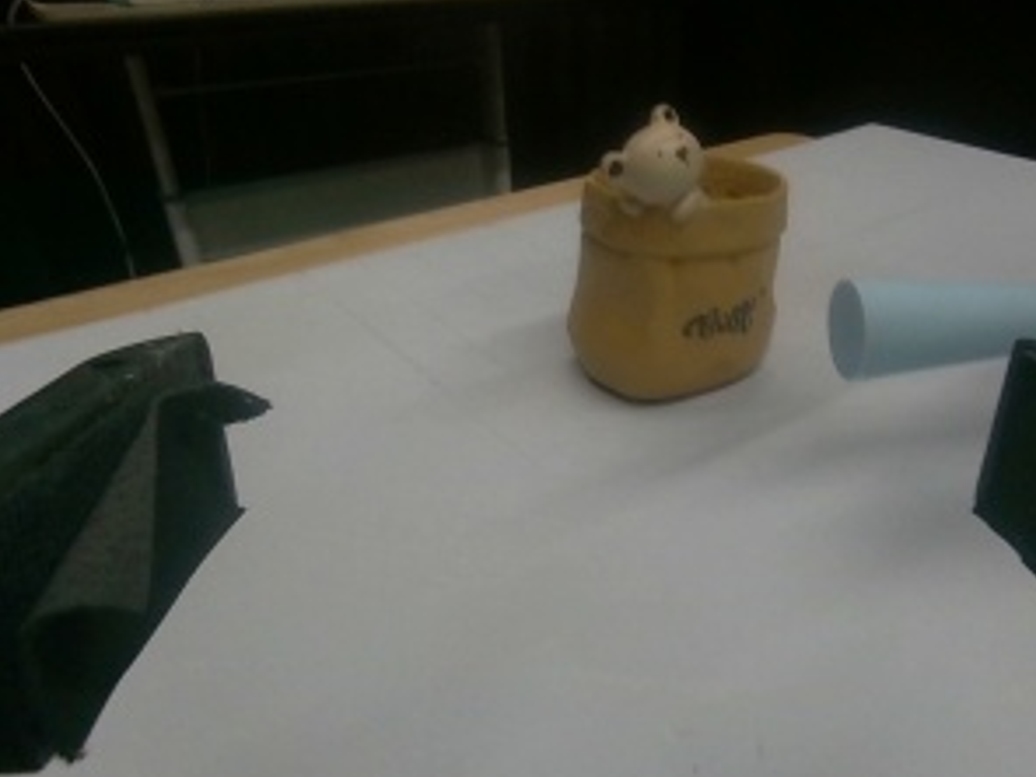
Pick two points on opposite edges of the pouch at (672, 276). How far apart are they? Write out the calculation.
Physical size ~ 10.1 cm
Edge pixels: (577, 266), (772, 288)
Apparent size = sqrt((772 - 577)**2 + (288 - 266)**2) = 196 px
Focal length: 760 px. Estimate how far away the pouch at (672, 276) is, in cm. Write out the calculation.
Depth = focal length * physical size / apparent size = 760 * 10.1 / 196 = 39.2 cm
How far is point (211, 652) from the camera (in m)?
0.251
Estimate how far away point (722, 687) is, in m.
0.241
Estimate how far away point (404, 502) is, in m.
0.319
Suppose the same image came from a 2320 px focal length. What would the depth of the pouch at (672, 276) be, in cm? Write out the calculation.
Depth = focal length * physical size / apparent size = 2320 * 10.1 / 196 = 119.6 cm
